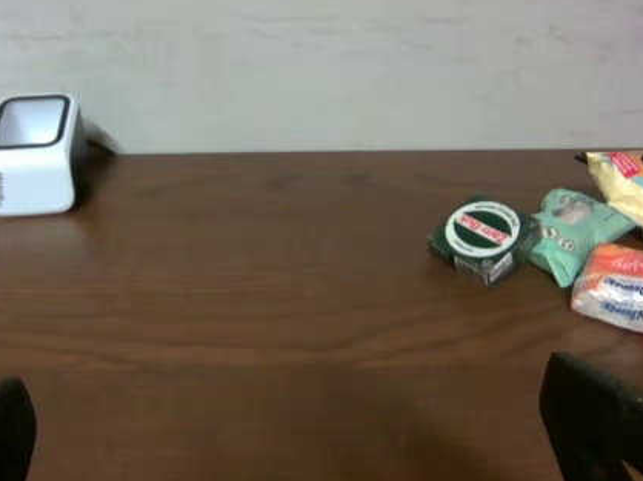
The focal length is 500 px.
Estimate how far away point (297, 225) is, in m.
0.46
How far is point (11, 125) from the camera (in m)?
0.49
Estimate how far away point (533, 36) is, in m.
0.53
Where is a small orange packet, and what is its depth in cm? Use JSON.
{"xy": [625, 283], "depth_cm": 34.2}
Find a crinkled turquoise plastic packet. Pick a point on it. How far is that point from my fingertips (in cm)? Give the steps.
Where the fingertips would meet: pixel (272, 412), depth ≈ 9.5 cm
Crinkled turquoise plastic packet: pixel (583, 223), depth ≈ 41.0 cm
Forward = object depth - fingertip depth = 41.0 - 9.5 = 31.5 cm
Right of the fingertips ≈ 25.6 cm
Down from the fingertips ≈ -4.0 cm
Straight-line distance = √(forward² + right² + down²) = √(31.5² + 25.6² + (-4.0)²) = 40.8 cm
